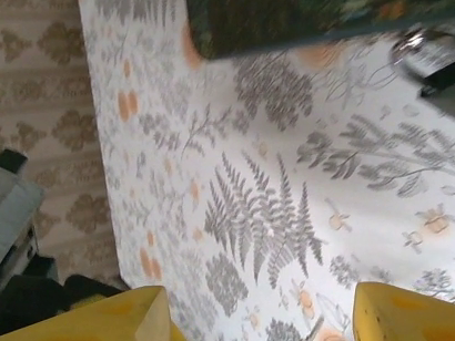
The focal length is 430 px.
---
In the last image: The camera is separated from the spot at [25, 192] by 5.4 in.
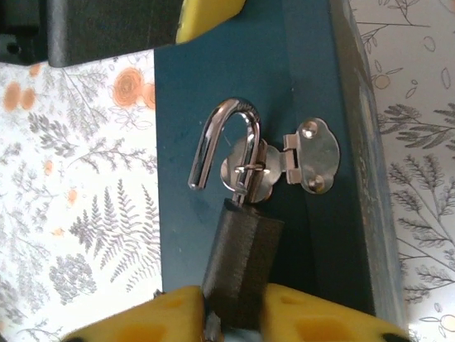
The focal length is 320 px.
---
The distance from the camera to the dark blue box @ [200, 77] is 4.8 in.
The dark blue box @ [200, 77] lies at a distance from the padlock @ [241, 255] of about 2.8 in.
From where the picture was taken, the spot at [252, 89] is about 4.4 in away.
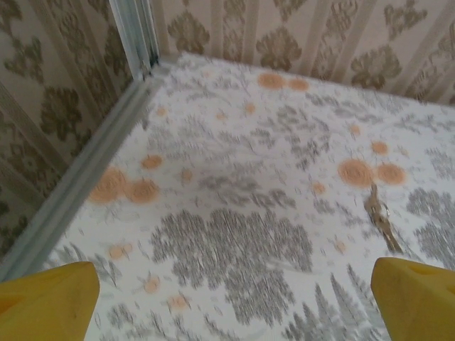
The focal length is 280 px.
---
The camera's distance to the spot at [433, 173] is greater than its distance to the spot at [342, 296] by 3.0 in.
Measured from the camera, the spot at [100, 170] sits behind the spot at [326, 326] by 3.3 in.
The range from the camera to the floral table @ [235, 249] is 10.5 in.
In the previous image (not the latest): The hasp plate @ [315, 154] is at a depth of 3.8 in.
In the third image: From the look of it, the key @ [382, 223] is 11.2 in from the camera.
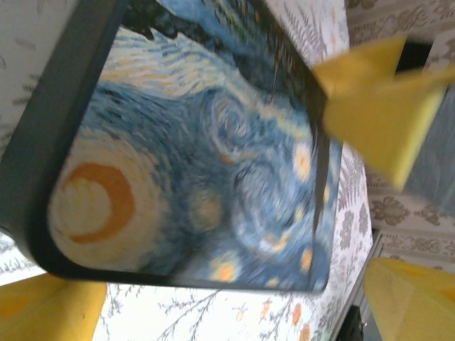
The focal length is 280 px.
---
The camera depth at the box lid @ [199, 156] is 3.7 in.
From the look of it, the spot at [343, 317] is 16.1 in from the camera.
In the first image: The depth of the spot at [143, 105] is 18.4 in.
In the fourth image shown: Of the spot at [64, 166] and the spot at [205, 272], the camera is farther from the spot at [205, 272].
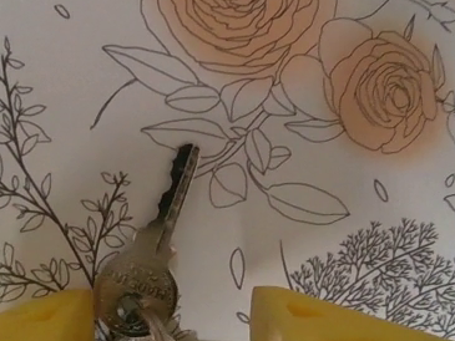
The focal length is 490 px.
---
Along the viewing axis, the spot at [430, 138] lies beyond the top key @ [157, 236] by 0.8 in.
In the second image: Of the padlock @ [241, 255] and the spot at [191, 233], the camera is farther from the spot at [191, 233].
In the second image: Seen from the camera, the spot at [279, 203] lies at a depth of 4.1 in.
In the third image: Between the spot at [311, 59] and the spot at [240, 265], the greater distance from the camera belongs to the spot at [311, 59].
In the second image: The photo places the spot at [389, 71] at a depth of 8.2 in.
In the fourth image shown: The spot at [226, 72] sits 4.1 in from the camera.
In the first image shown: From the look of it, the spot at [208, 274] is 15.9 in from the camera.
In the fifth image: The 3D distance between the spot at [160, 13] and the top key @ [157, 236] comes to 1.7 in.
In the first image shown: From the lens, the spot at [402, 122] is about 7.3 in away.
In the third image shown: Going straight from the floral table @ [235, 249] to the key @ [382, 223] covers 6.1 in.
